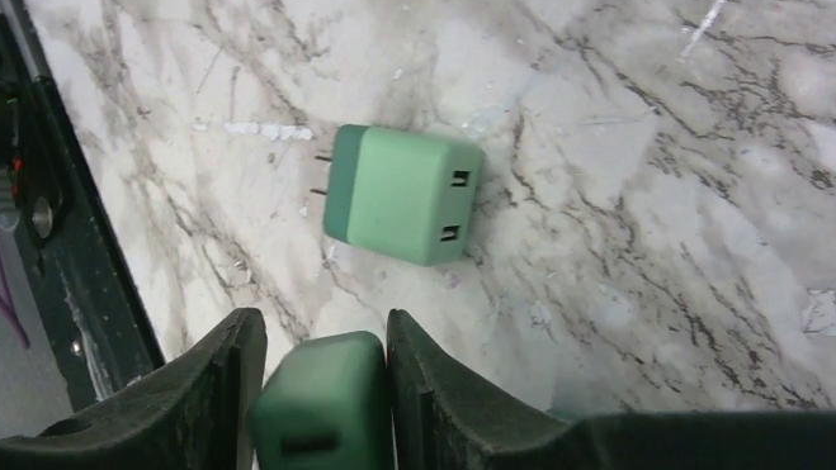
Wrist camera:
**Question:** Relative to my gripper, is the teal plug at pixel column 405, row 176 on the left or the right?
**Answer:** The teal plug at pixel column 405, row 176? right.

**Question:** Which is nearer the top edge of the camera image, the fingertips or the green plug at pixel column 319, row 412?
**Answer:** The fingertips are closer to the top edge than the green plug at pixel column 319, row 412.

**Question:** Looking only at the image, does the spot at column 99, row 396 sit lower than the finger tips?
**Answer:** Yes.

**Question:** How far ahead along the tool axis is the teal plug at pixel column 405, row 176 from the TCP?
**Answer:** 0.048 m ahead.

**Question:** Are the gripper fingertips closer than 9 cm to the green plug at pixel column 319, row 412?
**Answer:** yes

